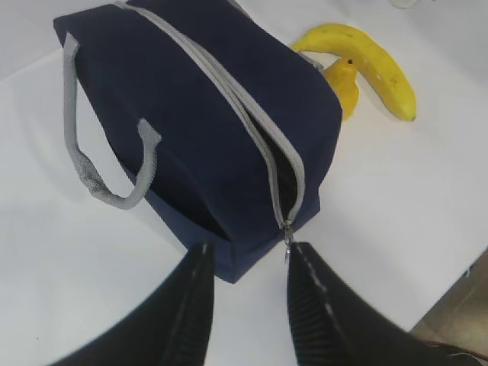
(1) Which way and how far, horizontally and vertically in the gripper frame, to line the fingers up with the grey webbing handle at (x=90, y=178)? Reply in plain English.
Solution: The alignment correction needed for the grey webbing handle at (x=90, y=178) in gripper coordinates is 5.5 in to the left and 2.1 in down.
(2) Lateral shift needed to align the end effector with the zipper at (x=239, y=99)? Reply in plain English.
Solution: The arm's lateral step to align the jaws with the zipper at (x=239, y=99) is 0.2 in to the left.
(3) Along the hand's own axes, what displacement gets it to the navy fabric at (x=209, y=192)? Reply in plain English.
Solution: In the end effector's frame, the offset from the fingertips to the navy fabric at (x=209, y=192) is 1.0 in to the left, 0.9 in down and 4.4 in forward.
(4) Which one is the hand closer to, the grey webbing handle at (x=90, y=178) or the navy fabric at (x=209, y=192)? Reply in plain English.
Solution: Checking the grey webbing handle at (x=90, y=178) against the navy fabric at (x=209, y=192), the one nearer my gripper is the navy fabric.
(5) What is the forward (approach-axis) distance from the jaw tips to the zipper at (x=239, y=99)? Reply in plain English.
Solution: The forward distance from the fingertips along the gripper's pointing direction to the zipper at (x=239, y=99) is 5.7 in.
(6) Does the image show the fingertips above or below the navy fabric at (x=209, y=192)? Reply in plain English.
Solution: In the image, the fingertips are below the navy fabric at (x=209, y=192).
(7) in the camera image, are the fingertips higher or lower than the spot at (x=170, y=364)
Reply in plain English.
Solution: The fingertips are higher in the camera image.
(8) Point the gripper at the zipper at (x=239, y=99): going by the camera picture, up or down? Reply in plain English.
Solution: Seen from the hand camera, aiming at the zipper at (x=239, y=99) calls for a shift up.
